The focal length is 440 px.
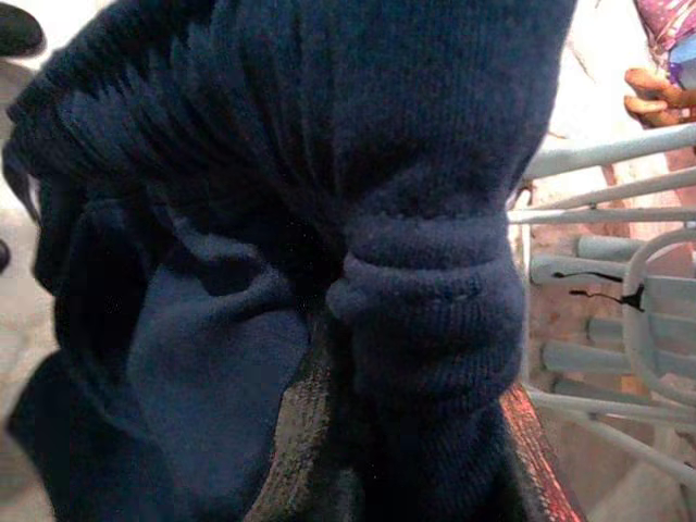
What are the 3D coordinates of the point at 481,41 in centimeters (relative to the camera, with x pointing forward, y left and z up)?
(5.0, -1.5, 2.5)

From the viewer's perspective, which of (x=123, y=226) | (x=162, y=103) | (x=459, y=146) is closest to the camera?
(x=459, y=146)

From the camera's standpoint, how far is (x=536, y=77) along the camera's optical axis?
5.4 cm

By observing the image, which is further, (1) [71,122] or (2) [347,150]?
(1) [71,122]

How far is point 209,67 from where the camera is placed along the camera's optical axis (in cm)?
7.1

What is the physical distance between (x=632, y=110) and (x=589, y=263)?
2.219ft

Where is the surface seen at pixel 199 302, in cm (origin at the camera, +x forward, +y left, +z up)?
(10.9, 3.7, -1.2)

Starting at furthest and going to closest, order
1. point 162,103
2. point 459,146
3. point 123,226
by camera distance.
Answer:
point 123,226
point 162,103
point 459,146

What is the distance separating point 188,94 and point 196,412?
72 millimetres

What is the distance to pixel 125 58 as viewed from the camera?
0.09 meters

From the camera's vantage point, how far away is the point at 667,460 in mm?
553

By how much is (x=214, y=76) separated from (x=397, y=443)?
63 mm

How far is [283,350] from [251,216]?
3.2cm

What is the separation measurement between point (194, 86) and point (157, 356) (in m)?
0.07

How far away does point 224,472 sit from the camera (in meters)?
0.09

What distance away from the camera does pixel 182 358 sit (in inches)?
4.24

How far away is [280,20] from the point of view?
60mm

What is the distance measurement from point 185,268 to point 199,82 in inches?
2.35

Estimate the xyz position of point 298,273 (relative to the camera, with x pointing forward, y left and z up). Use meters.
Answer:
(0.103, 0.012, -0.004)

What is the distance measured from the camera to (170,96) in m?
0.08

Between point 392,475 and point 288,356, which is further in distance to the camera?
point 288,356

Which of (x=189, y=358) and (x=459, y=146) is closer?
(x=459, y=146)

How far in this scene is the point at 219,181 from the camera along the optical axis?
10.0 centimetres
